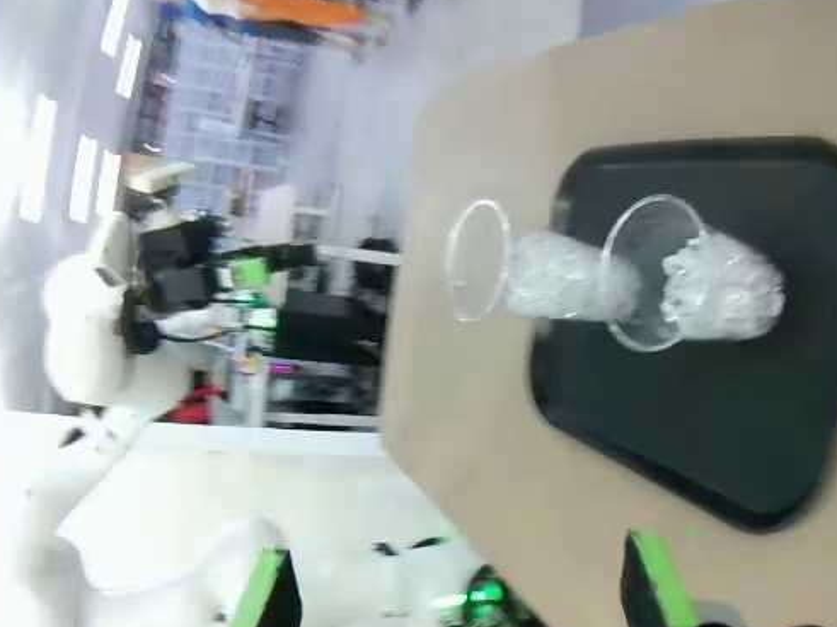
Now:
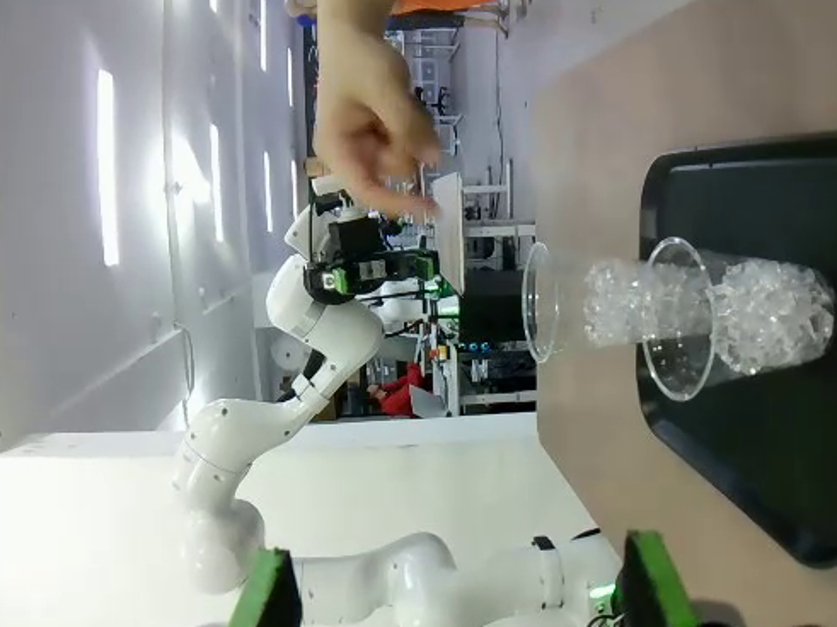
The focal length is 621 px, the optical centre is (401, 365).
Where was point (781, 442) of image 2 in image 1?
[701, 423]
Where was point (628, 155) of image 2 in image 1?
[529, 158]
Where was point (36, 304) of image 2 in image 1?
out of view
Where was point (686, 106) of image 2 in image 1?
[613, 111]
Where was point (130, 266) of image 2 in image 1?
out of view
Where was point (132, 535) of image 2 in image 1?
out of view
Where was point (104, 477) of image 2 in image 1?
out of view
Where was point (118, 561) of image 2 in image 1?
out of view
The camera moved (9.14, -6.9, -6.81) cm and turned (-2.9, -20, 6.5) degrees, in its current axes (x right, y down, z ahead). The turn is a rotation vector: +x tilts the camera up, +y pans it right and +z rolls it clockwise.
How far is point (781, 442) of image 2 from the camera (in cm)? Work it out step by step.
Match in image 1: (701, 423)
Lens distortion: too large to triangulate
Depth ≈ 41.6 cm
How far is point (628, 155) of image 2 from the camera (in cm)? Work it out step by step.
Match in image 1: (529, 158)
Lens distortion: too large to triangulate
Depth ≈ 70.3 cm
